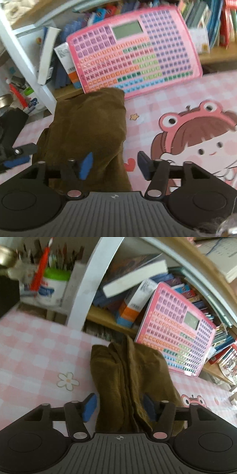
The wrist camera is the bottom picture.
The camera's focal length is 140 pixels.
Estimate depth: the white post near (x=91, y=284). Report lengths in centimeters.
26
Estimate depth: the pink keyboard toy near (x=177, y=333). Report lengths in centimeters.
36
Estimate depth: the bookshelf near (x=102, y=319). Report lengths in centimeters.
34
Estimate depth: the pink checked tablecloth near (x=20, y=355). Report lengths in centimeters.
20
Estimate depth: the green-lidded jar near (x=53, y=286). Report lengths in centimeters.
30
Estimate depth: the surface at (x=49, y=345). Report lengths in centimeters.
25
